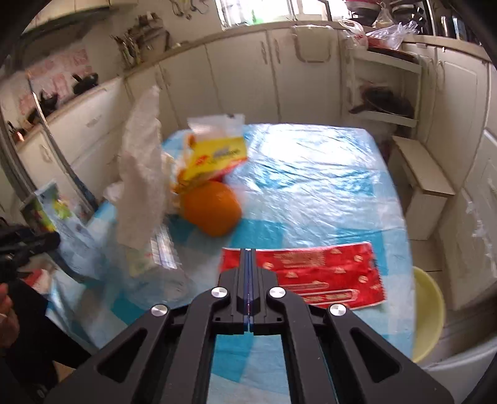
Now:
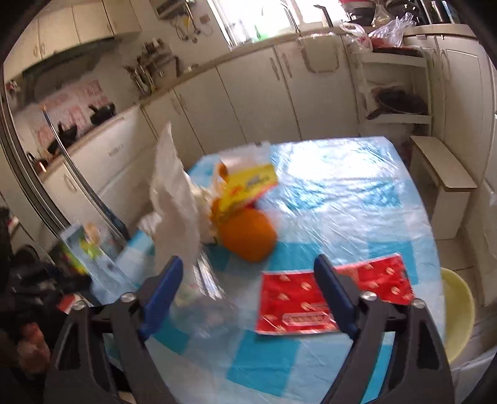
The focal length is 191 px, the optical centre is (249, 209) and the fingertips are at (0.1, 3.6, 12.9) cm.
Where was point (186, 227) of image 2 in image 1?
[148, 195]
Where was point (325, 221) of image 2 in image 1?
[294, 202]
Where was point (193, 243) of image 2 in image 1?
[155, 212]
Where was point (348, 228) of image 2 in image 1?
[316, 211]
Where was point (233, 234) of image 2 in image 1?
[196, 206]
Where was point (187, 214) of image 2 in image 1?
[150, 178]
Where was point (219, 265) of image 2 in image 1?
[180, 239]
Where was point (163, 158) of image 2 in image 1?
[136, 120]
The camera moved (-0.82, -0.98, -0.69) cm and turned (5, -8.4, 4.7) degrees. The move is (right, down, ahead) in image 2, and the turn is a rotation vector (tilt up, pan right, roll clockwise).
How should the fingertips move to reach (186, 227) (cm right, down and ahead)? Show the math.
In image 1: (148, 195)
Lens distortion: too large to triangulate
Estimated depth: about 16.1 cm
Right of the camera: about -5.5 cm
Down from the camera: about 1.6 cm
From the fingertips = (right, down, depth) - fingertips = (-5.5, 1.6, 16.1) - (0.1, 3.6, 12.9) = (-5.6, -2.0, 3.2) cm
If I closed now, would that point be between the fingertips? no
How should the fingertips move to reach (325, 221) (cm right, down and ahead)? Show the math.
In image 1: (294, 202)
Lens distortion: small
With the camera's turn undone = (294, 202) rotated by (-5, 8.4, -4.7) degrees = (325, 214)
Parallax in y = 214 - 221 = -7 px, too small to triangulate
Estimated depth: about 21.5 cm
Right of the camera: about 9.1 cm
Down from the camera: about 1.5 cm
From the fingertips = (right, down, depth) - fingertips = (9.1, 1.5, 21.5) - (0.1, 3.6, 12.9) = (9.0, -2.1, 8.6) cm
If I closed now, would that point be between the fingertips? no
